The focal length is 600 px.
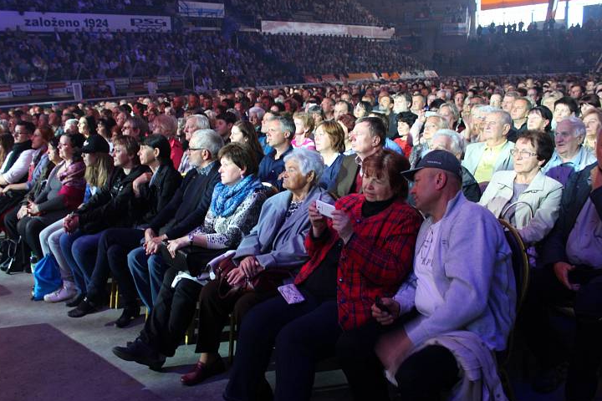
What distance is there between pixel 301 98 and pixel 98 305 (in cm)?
881

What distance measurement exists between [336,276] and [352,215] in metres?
0.37

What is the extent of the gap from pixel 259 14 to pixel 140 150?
32.9m

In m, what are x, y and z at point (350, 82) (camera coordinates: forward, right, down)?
(31.34, 2.61, -6.20)

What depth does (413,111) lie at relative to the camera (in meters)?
9.22

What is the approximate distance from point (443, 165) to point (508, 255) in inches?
18.8

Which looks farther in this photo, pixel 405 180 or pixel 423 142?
pixel 423 142

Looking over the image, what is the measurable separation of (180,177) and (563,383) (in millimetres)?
3199

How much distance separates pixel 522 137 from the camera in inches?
150

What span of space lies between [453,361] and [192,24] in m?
31.2

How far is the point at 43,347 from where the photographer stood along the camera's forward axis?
4.24 meters

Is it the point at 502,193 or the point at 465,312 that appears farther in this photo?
the point at 502,193

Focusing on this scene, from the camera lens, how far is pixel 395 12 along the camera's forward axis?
48.5 metres

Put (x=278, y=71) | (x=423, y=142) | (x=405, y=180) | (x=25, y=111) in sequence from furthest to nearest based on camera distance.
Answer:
1. (x=278, y=71)
2. (x=25, y=111)
3. (x=423, y=142)
4. (x=405, y=180)

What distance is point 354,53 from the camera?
38.7 meters

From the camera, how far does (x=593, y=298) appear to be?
288cm

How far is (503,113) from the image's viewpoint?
16.8 ft

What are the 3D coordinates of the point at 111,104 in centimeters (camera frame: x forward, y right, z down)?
(1258, -397, -200)

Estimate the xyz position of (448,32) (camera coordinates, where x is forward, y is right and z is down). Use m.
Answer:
(46.38, 11.47, -13.09)

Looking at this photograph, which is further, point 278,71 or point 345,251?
point 278,71

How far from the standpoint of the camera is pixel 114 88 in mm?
20631

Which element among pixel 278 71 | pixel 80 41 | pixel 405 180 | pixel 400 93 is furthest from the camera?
pixel 278 71

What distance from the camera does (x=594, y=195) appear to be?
303 centimetres
